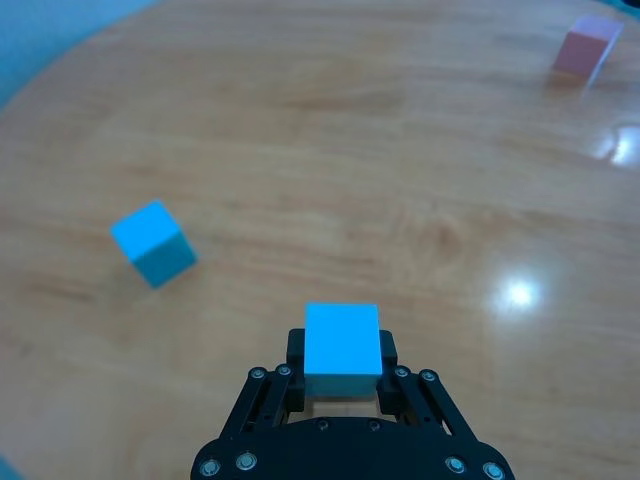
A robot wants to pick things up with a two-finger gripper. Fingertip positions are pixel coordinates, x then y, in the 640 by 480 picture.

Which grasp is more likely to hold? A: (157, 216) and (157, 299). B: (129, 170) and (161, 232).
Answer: A

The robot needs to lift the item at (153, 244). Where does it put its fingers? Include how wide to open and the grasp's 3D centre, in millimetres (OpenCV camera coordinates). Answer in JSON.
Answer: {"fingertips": [[119, 279], [200, 229]], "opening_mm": 54, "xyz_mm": [-90, 6, 230]}

